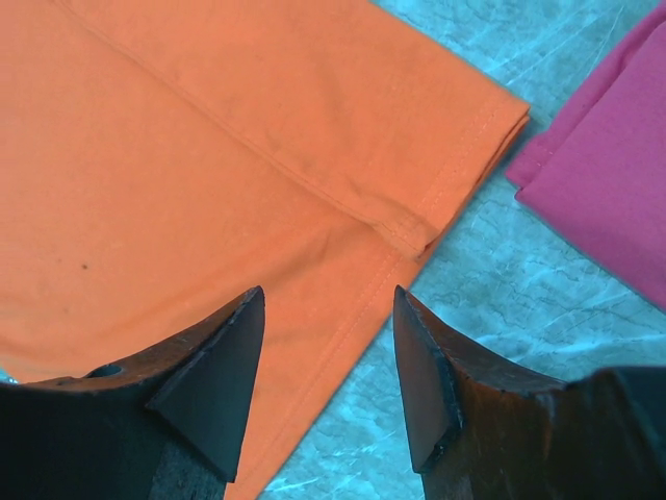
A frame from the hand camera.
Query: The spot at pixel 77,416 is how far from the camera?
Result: About 1.9 in from the camera.
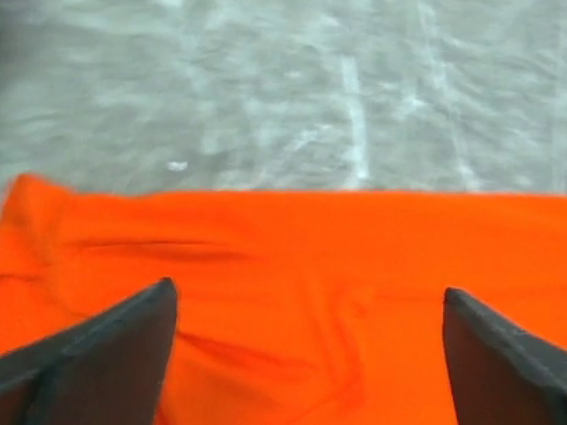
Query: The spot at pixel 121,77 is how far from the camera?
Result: About 14.0 in from the camera.
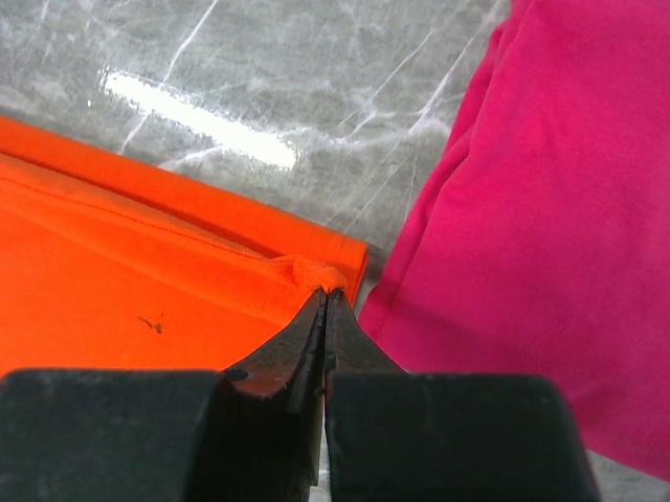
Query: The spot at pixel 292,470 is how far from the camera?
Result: About 2.6 in from the camera.
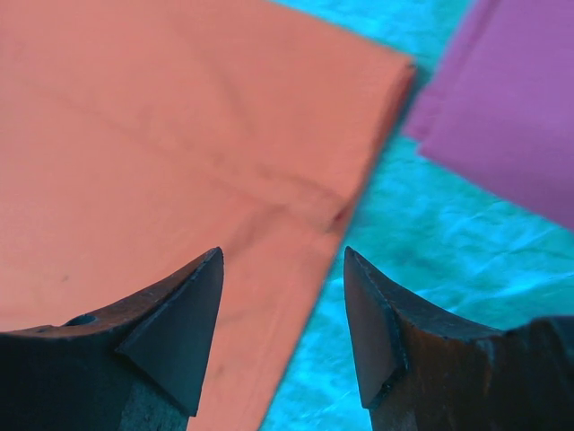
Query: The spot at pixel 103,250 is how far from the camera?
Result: About 10.2 in from the camera.
